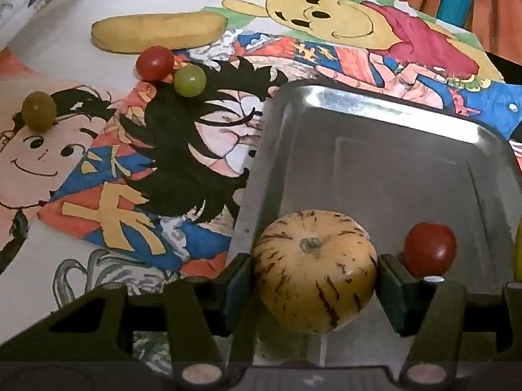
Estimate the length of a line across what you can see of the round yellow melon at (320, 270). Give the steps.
Real span ≈ 4.5 cm
Edge pixels: (257, 281), (377, 261)
Span in the image = √((377 − 257)² + (281 − 261)²) = 122 px
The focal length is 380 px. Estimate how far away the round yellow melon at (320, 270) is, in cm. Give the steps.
Depth = focal length × real span / span in the image = 380 × 4.5 / 122 = 14.0 cm
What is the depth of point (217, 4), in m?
0.42
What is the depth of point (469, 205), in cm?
26.7
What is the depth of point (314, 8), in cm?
47.7
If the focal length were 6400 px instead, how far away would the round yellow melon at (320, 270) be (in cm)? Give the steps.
Depth = focal length × real span / span in the image = 6400 × 4.5 / 122 = 236.1 cm
